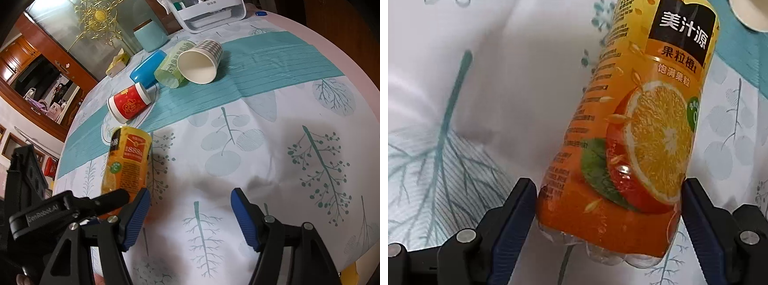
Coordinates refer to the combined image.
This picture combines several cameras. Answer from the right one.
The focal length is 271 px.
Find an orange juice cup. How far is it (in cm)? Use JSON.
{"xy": [641, 125], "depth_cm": 9.8}
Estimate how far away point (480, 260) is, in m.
0.066
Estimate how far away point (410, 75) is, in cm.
10.6
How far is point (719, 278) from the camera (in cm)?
6.5
